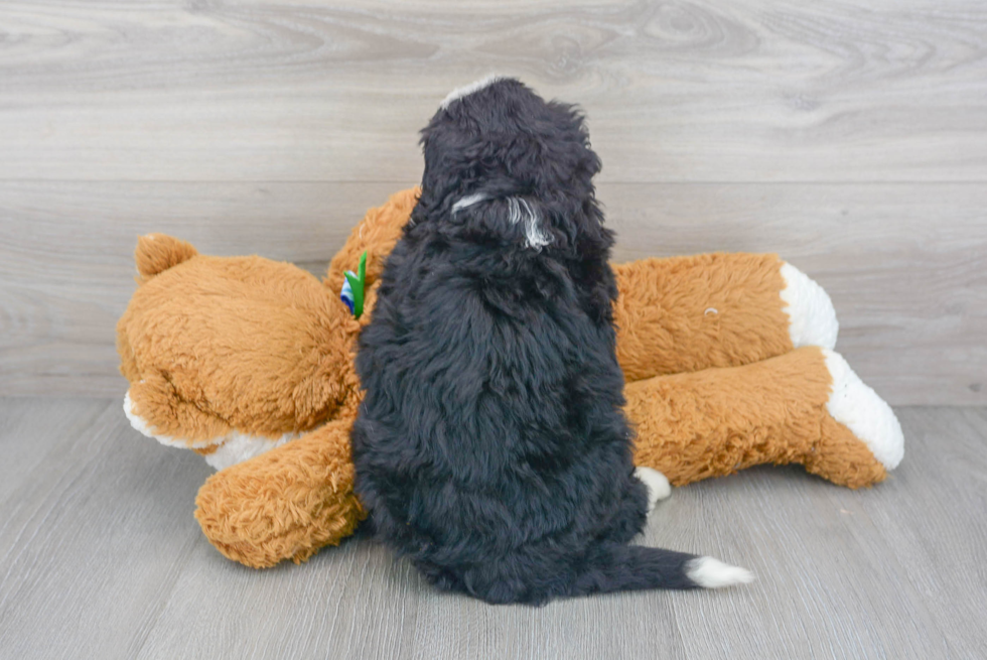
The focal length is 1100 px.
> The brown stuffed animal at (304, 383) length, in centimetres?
About 46.1 cm.
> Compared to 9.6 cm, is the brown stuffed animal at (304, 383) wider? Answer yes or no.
Yes.
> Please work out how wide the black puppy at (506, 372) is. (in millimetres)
About 137 mm.
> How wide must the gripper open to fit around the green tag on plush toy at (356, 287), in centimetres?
About 1.3 cm.
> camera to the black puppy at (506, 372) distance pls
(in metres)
About 0.589 m.
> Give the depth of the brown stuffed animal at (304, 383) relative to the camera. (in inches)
About 26.2 in.
